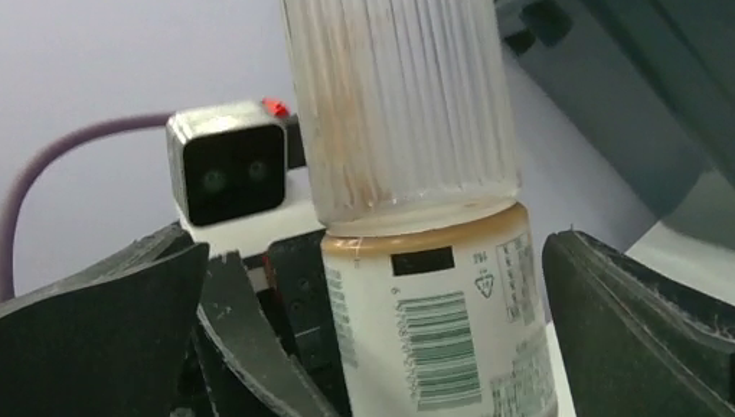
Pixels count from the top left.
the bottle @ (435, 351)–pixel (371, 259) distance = 2.5 cm
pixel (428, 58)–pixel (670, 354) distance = 8.3 cm
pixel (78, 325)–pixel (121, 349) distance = 1.6 cm
